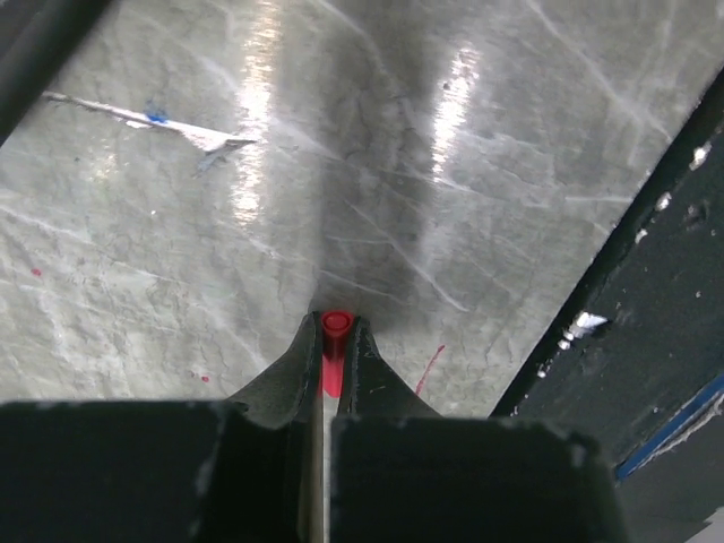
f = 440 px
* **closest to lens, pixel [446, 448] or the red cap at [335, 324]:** pixel [446, 448]
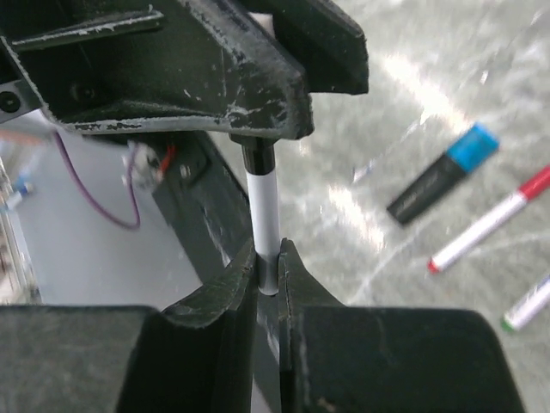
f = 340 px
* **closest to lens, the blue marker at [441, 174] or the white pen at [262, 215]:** the white pen
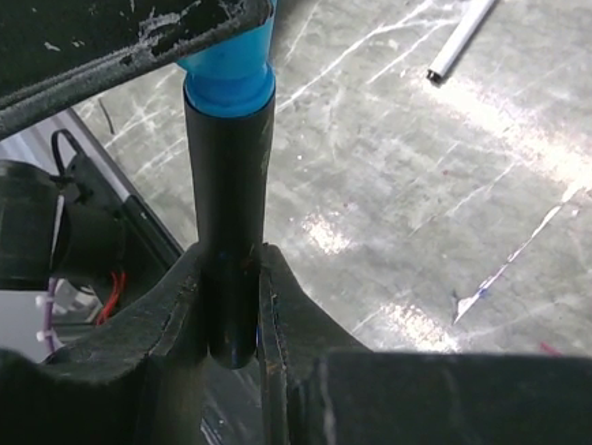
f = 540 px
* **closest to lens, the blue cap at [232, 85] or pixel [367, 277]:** the blue cap at [232, 85]
